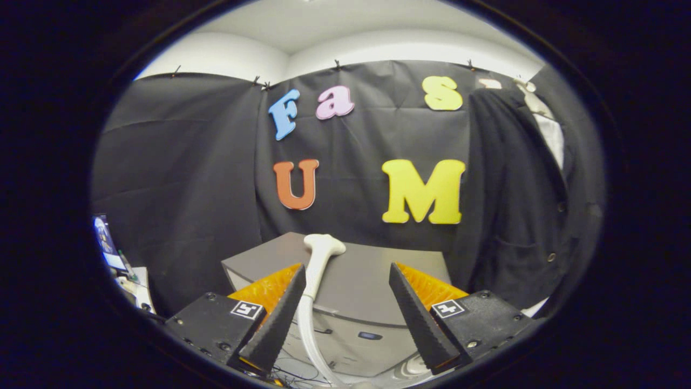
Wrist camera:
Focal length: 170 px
Query: What's the depth of the point at (262, 182) in this frame in cm?
Result: 98.2 centimeters
Query: For this image, determine the depth of the grey box-shaped cabinet at (367, 275). (in cm)
Result: 33.4 centimeters
Query: Judging from the image, how far is the grey box-shaped cabinet at (367, 275) from the point at (231, 227) in cm?
Result: 89.5 centimeters
Query: So how far away from us is the point at (231, 227) in this picture in cm?
Result: 83.7 centimeters
Query: Next, the distance between the point at (414, 321) and the point at (343, 96). (in cm)
Result: 100.1 centimeters
Query: Of the point at (382, 200) and the point at (326, 251), is the latter farther from the camera? (Y/N)
Result: N
